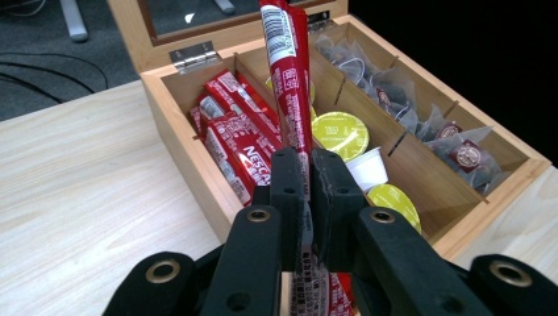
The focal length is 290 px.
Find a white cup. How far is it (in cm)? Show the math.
Position in the image: (366, 167)
Edge pixels: (362, 154), (377, 184)
Apparent span = √((377 - 362)² + (184 - 154)²) = 34 px
True span ≈ 2.6 cm
Distance = focal length × true span / apparent span = 290 × 2.6 / 34 = 22.2 cm
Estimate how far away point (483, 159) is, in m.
0.215
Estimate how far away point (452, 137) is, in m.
0.232
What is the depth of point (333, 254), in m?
0.082
